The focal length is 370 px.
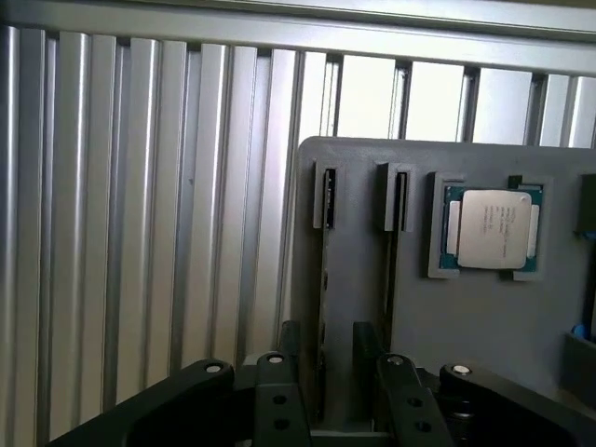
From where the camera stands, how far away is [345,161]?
20.5 centimetres

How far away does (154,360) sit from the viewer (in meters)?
0.220

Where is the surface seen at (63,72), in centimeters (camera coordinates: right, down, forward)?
(-13.4, -8.9, 20.8)

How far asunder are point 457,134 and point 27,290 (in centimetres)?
27.1

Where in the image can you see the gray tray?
(484, 317)

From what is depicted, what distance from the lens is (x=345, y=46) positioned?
0.680 ft

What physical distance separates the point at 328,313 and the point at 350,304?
0.014 m

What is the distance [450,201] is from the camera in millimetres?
195

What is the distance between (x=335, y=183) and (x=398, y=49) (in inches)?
3.61

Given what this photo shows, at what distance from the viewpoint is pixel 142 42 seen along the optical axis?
0.206 m

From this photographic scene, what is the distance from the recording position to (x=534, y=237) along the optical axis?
196 mm

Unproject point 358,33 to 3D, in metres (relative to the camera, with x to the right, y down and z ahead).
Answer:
(0.035, -0.111, 0.207)

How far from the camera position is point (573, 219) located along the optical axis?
0.679 ft

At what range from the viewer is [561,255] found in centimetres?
20.9

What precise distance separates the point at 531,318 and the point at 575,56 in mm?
153
